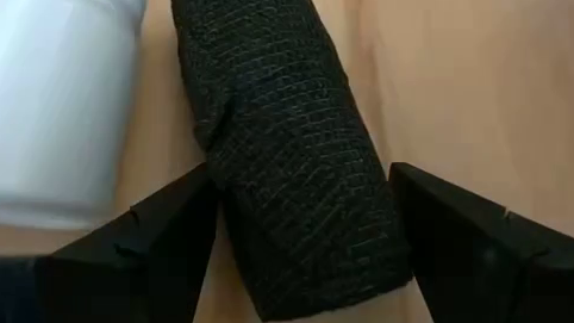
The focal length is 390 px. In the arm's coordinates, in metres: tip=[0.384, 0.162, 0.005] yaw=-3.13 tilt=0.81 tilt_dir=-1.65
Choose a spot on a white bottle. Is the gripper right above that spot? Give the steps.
White bottle: at (31, 86)
Where the gripper would land: (302, 176)
Error right in the image: about -0.065 m
Error up in the image: about 0.010 m
Image right, in the arm's axes = (cos(yaw), sin(yaw)) = (cos(-3.13), sin(-3.13)) = (-1.000, -0.012)
Image up, in the arm's axes = (-sin(yaw), cos(yaw)) = (0.012, -1.000)
Move = error right * image right + error up * image up = -0.065 * (-1.000, -0.012) + 0.010 * (0.012, -1.000) = (0.065, -0.009) m
Goal = tip + move = (0.384, 0.162) + (0.065, -0.009) = (0.449, 0.153) m
Distance to move = sqrt(0.065^2 + (-0.009)^2) = 0.066 m
Lined up (within 0.02 m)? 0.066 >= 0.02, so no
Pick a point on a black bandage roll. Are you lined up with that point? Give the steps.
Black bandage roll: at (281, 122)
Where the gripper would land: (302, 176)
Error right in the image: about -0.010 m
Error up in the image: about 0.003 m
Image right, in the arm's axes = (cos(yaw), sin(yaw)) = (cos(-3.13), sin(-3.13)) = (-1.000, -0.012)
Image up, in the arm's axes = (-sin(yaw), cos(yaw)) = (0.012, -1.000)
Move = error right * image right + error up * image up = -0.010 * (-1.000, -0.012) + 0.003 * (0.012, -1.000) = (0.010, -0.003) m
Goal = tip + move = (0.384, 0.162) + (0.010, -0.003) = (0.394, 0.159) m
Distance to move = sqrt(0.010^2 + (-0.003)^2) = 0.010 m
Lined up (within 0.02 m)? 0.010 < 0.02, so yes
